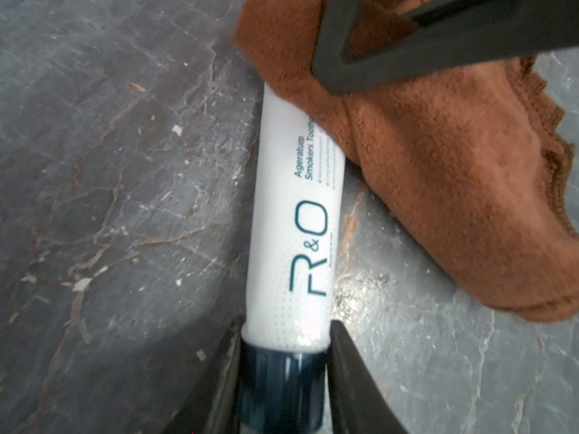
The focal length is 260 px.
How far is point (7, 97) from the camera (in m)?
0.099
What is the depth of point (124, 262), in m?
0.096
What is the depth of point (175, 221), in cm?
10.4
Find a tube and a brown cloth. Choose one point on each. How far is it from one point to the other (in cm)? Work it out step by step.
Tube: at (302, 159), depth: about 9.9 cm
Brown cloth: at (457, 150), depth: about 9.6 cm
Offset in the image plane: about 5.7 cm
Depth offset = 9.9 - 9.6 = 0.3 cm
Distance = sqrt(offset in the image plane^2 + depth offset^2) = sqrt(5.7^2 + 0.3^2) = 5.7 cm
